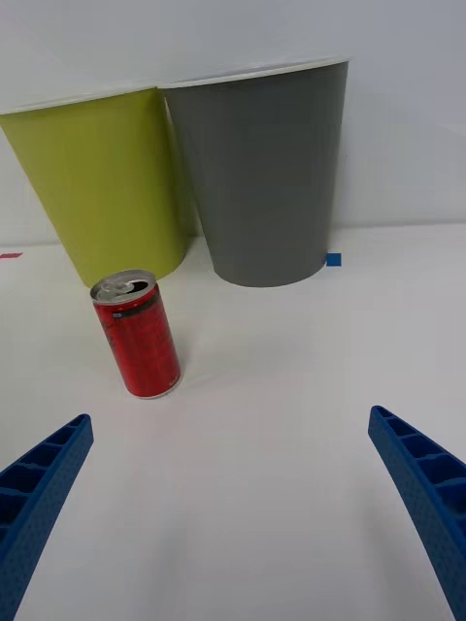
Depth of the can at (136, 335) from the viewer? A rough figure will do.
295 mm
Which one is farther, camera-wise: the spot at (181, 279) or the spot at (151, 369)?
The spot at (181, 279)
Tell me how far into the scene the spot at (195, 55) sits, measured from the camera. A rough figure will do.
497 mm
